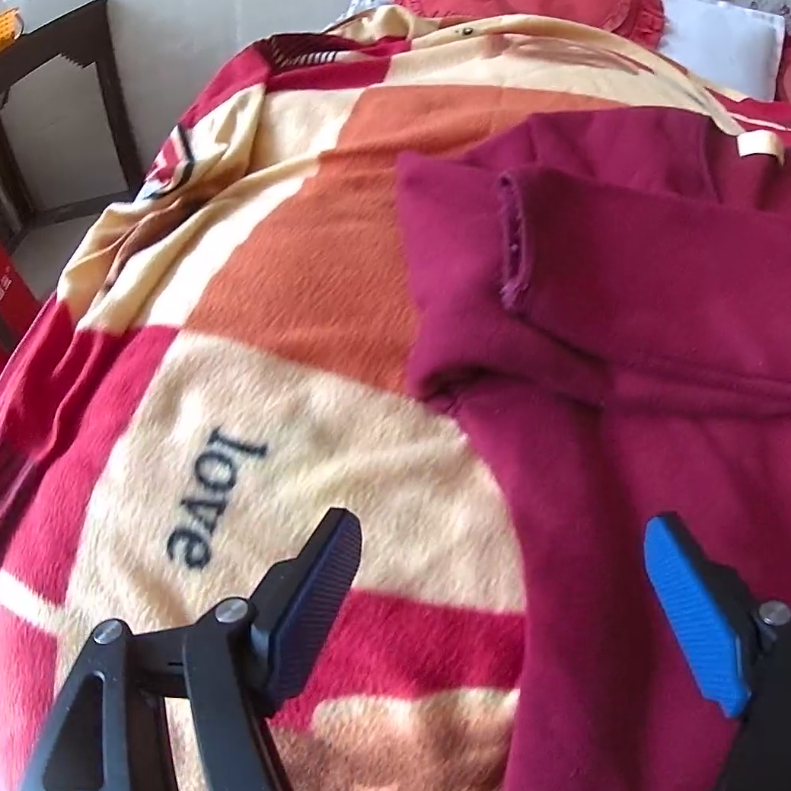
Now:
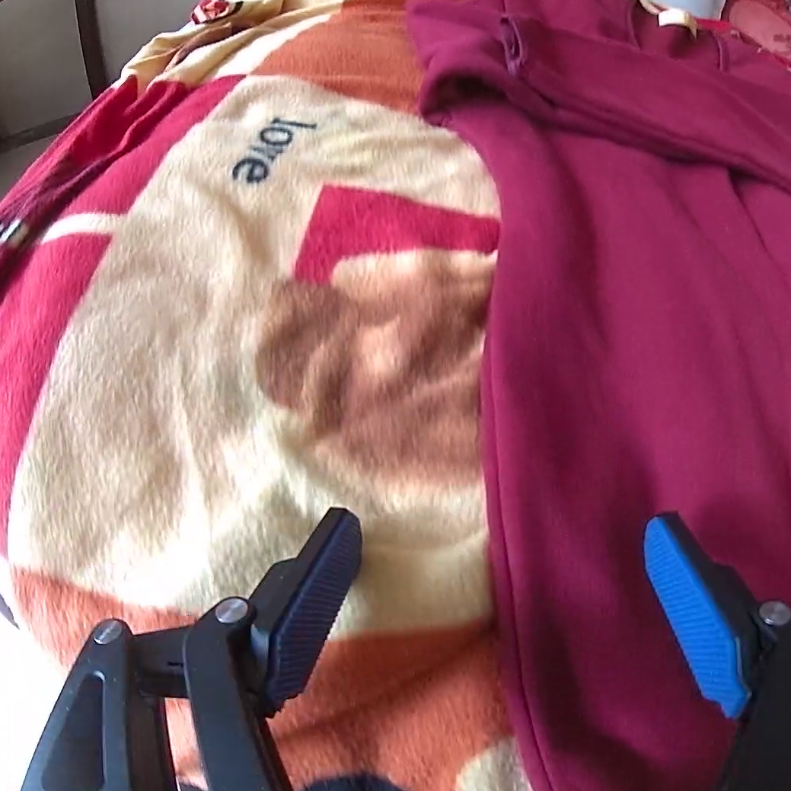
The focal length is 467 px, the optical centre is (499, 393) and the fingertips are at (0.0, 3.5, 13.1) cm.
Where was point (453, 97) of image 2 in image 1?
[459, 381]
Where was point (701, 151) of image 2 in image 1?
out of view
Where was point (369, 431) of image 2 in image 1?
out of view
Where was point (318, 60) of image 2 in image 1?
[270, 296]
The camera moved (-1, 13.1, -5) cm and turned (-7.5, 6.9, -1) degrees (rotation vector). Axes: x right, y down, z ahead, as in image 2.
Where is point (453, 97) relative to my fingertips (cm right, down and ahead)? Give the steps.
In image 1: (459, 381)
Lens distortion: too large to triangulate
Estimated depth ≈ 21.3 cm
Right of the camera ≈ -2.4 cm
Down from the camera ≈ -15.8 cm
From the fingertips = (right, down, depth) - fingertips = (-2.4, -15.8, 21.3) - (0.0, 3.5, 13.1) = (-2.4, -19.3, 8.2) cm
Is that point where the fingertips would close? no
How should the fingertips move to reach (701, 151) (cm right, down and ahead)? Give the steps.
In image 1: out of view, so can't triangulate
Estimated depth ≈ 24.1 cm
Right of the camera ≈ 12.5 cm
Down from the camera ≈ -14.9 cm
From the fingertips = (right, down, depth) - fingertips = (12.5, -14.9, 24.1) - (0.0, 3.5, 13.1) = (12.5, -18.4, 11.0) cm
Is that point where the fingertips would close? no
